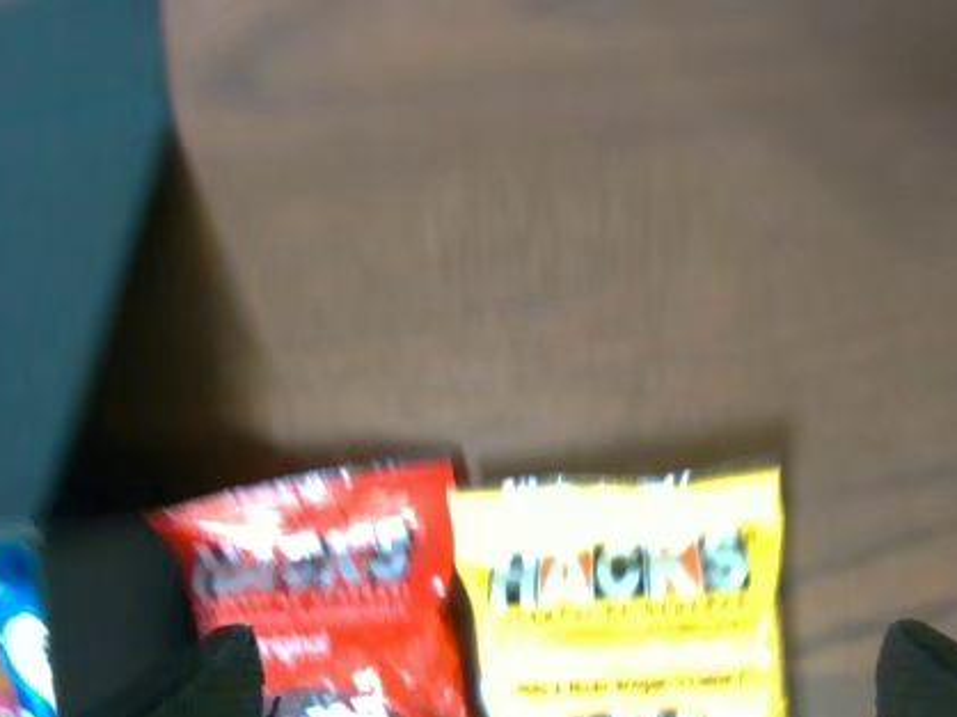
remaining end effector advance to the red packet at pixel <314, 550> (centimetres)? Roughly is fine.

16 centimetres

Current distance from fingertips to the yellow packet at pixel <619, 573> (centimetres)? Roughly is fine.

16 centimetres

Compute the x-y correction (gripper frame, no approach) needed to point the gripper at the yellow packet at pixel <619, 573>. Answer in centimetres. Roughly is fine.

right: 2 centimetres and down: 8 centimetres

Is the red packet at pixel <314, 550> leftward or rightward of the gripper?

left

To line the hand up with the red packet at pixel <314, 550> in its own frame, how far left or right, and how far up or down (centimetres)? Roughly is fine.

left: 9 centimetres and down: 9 centimetres

